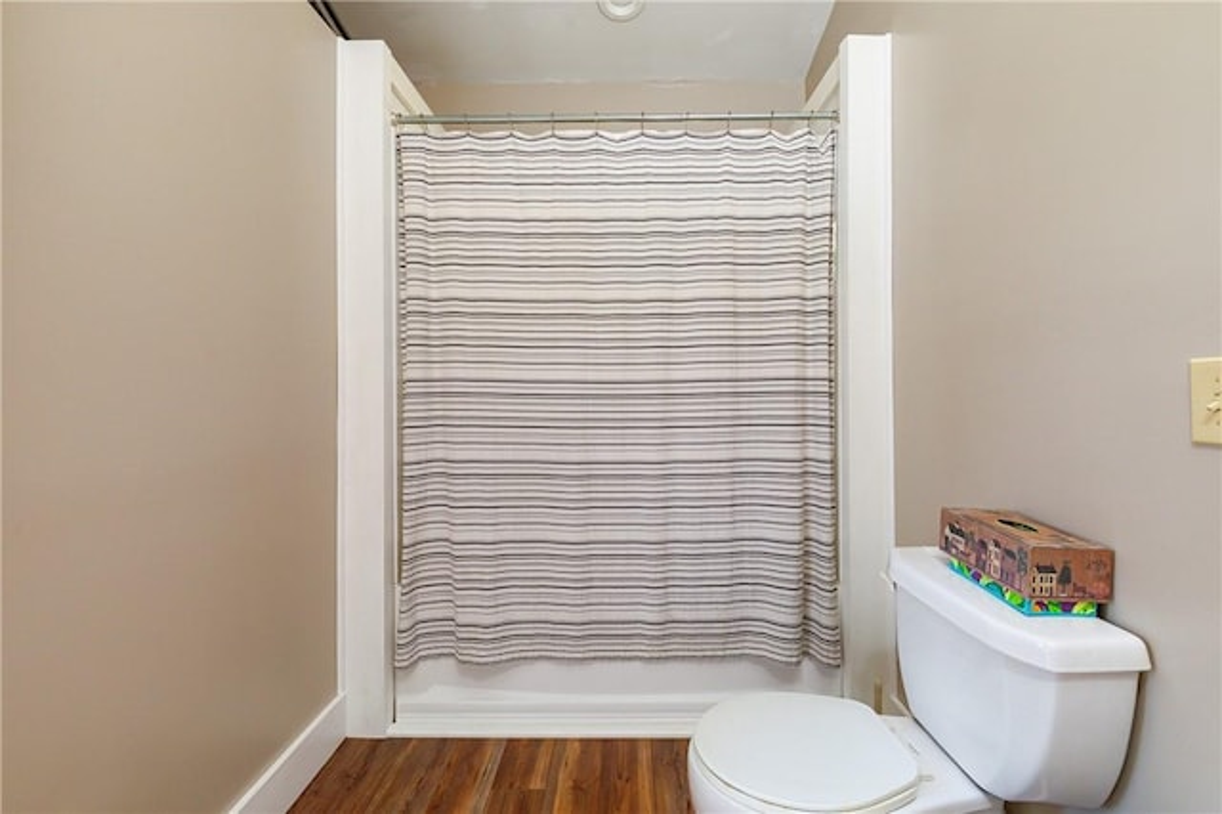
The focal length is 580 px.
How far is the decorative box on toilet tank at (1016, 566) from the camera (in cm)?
87.7
